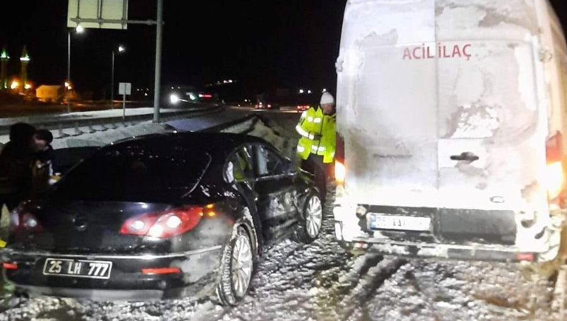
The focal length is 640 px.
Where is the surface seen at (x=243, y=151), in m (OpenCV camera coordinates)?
(-0.39, -0.09, 6.20)

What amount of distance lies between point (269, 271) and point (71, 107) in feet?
159

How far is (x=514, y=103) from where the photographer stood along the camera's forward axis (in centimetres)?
510

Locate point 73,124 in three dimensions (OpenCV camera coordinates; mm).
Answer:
(-7403, -1287, 22661)

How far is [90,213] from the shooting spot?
481 centimetres

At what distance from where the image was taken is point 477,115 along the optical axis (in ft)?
17.2

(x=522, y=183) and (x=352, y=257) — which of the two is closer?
(x=522, y=183)

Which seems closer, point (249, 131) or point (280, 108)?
point (249, 131)

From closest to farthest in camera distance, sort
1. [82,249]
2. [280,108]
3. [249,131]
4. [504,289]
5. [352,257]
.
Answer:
[82,249] → [504,289] → [352,257] → [249,131] → [280,108]

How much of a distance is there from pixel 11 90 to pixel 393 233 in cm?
7765

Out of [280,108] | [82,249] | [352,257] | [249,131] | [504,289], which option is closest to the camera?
[82,249]

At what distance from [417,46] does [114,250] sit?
296 cm

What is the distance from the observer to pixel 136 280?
4.67 m

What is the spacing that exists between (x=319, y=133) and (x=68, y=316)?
4927mm

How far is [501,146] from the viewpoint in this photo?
5.16 meters

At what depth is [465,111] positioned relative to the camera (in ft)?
17.3

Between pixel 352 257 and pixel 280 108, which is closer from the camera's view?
pixel 352 257

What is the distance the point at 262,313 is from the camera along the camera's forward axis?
5127 millimetres

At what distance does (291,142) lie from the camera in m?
20.4

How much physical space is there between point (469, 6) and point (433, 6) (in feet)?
0.97

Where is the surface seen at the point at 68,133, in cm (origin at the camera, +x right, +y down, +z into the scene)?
(-710, -89, 2118)

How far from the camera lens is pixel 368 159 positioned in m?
5.69

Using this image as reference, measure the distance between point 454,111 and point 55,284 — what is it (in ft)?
11.2
